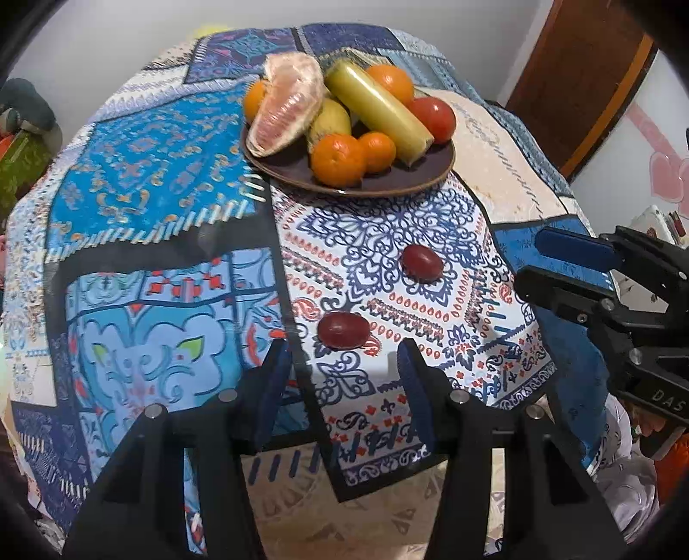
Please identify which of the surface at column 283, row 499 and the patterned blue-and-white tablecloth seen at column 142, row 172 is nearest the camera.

The surface at column 283, row 499

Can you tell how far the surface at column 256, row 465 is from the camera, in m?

0.097 m

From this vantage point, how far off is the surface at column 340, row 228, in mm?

177 mm

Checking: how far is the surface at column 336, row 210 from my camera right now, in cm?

18.4 cm

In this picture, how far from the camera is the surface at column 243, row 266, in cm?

15.6 cm

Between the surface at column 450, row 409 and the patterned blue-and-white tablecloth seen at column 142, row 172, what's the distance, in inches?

10.8 in

